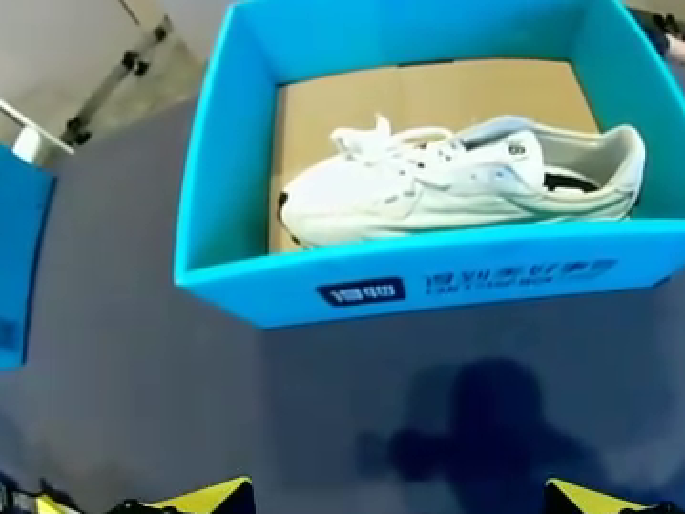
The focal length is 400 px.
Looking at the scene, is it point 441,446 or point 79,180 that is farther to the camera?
point 79,180

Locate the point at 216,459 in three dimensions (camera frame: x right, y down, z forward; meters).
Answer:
(-0.123, 0.180, 0.326)

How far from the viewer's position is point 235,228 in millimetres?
318

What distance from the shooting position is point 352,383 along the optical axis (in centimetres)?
32.5

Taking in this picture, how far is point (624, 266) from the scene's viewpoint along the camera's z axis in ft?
0.80

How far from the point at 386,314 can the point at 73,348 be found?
1.274 ft

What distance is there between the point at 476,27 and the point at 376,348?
35.5 centimetres

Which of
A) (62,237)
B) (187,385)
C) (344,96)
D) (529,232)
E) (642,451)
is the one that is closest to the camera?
(529,232)

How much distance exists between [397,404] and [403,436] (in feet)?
0.09

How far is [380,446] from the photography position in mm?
301

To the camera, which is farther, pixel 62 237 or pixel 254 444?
pixel 62 237

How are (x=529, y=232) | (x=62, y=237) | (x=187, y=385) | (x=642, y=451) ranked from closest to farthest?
(x=529, y=232)
(x=642, y=451)
(x=187, y=385)
(x=62, y=237)

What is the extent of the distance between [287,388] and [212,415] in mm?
81

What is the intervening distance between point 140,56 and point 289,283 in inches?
95.89

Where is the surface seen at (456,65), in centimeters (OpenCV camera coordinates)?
(12.2, -23.0, 42.2)

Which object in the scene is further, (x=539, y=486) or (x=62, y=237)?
(x=62, y=237)

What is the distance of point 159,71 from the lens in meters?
1.89

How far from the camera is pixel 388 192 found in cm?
28.5

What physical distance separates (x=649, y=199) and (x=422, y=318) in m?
0.24

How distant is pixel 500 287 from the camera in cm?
28.2

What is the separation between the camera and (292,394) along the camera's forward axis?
1.092 ft

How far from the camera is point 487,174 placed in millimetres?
240

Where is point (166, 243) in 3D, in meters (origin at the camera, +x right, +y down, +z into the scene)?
(-0.197, -0.022, 0.424)
